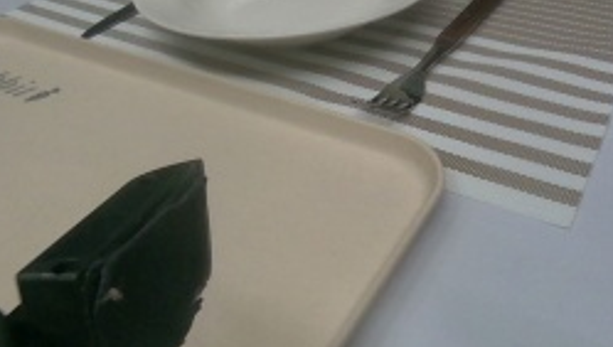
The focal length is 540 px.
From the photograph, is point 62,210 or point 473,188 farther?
point 62,210

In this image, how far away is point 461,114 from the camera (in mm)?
285

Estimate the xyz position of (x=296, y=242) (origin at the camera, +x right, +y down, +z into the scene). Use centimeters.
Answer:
(-0.3, 2.9, 22.7)

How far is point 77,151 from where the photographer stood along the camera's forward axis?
294 millimetres

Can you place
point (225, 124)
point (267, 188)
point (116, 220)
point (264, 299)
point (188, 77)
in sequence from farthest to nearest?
point (188, 77) > point (225, 124) > point (267, 188) > point (264, 299) > point (116, 220)

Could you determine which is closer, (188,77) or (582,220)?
(582,220)

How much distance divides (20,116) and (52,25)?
0.438 feet

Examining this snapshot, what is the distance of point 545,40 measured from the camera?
0.337 m

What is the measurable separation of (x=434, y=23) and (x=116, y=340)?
34.6 centimetres

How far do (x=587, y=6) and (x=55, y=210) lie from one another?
1.205 feet

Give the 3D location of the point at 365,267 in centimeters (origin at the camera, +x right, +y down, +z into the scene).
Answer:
(2.4, 3.7, 21.1)

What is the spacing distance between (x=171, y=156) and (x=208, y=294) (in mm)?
94

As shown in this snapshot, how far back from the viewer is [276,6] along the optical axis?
40.3 cm

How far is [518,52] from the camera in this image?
328mm

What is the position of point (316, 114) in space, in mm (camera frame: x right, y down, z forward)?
(6, -31, 278)

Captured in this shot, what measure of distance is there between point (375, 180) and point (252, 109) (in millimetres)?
90

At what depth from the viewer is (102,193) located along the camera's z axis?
26.6 cm

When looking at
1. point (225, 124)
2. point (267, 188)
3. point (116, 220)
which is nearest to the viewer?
point (116, 220)

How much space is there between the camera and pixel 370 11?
36.0 centimetres

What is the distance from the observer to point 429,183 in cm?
23.8

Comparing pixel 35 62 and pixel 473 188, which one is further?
pixel 35 62

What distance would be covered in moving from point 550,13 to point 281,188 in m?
0.251

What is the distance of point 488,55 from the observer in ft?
1.079
